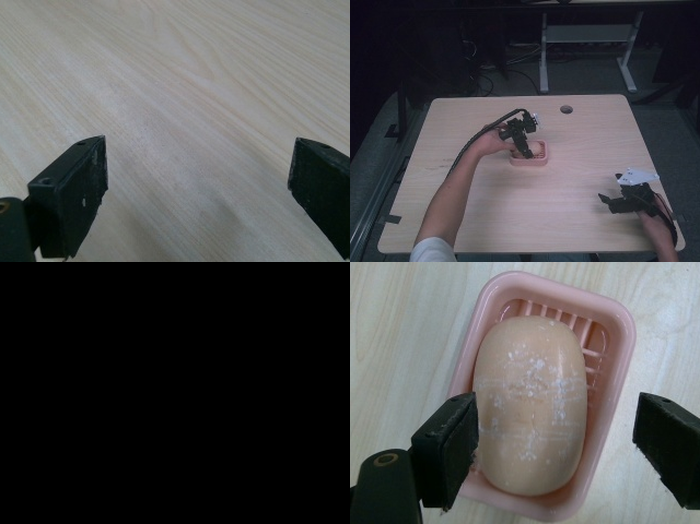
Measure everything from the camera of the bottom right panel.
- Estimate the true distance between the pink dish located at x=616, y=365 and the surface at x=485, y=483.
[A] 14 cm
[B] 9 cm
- B
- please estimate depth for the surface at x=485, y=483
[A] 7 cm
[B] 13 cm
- B
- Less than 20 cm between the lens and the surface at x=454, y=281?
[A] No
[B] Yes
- B
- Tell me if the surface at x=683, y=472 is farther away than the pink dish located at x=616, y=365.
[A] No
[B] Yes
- A
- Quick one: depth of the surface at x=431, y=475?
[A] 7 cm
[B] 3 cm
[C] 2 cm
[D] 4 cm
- A
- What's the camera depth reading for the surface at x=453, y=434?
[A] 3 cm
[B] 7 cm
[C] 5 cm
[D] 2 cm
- B
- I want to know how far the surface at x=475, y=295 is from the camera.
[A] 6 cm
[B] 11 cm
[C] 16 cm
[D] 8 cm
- C
